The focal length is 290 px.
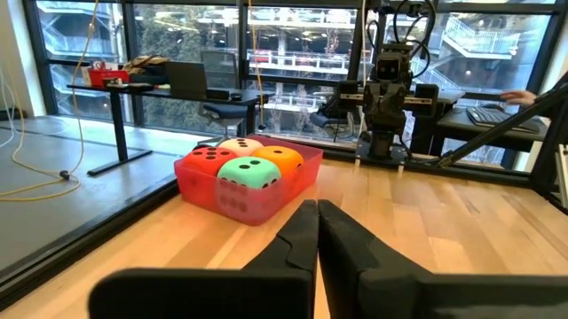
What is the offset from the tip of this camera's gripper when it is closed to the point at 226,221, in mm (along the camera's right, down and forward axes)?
(-90, 60, 274)

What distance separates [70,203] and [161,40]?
4.771 ft

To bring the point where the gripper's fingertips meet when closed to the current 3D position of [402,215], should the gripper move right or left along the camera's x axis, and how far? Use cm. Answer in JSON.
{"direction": "right", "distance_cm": 15.8}

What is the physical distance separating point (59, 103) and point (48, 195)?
1.72 m

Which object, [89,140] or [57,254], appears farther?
[89,140]

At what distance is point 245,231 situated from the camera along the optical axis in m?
0.37

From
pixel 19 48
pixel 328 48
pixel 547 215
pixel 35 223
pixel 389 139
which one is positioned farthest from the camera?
pixel 19 48

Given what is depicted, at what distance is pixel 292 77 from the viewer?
211.0cm

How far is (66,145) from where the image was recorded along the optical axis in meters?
2.47

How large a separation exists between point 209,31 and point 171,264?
2.31m

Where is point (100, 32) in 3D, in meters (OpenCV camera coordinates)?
(-1.628, -1.138, 2.489)

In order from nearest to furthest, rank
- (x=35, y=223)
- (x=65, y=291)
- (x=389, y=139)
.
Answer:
(x=65, y=291) → (x=389, y=139) → (x=35, y=223)

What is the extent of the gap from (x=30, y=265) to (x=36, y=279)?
0.68 inches

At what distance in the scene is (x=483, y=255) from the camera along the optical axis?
0.35 meters

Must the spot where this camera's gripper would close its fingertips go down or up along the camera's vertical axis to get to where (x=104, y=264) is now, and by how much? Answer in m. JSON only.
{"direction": "down", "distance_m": 0.088}

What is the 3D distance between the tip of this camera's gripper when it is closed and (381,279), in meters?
0.06

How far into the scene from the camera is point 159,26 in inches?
92.85

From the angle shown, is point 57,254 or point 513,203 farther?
point 513,203

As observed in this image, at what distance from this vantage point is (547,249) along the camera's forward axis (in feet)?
1.23

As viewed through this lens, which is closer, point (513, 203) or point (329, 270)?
point (329, 270)

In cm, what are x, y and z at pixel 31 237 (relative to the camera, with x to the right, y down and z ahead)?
(-131.0, 38.5, 146.0)

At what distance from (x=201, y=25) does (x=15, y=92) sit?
6.621ft

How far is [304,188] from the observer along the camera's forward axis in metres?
0.47

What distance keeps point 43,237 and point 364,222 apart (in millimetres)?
1756

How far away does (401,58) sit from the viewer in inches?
19.46

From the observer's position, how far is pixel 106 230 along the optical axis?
13.55 inches

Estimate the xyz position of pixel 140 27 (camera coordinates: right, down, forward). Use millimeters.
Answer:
(-1239, -1140, 2415)
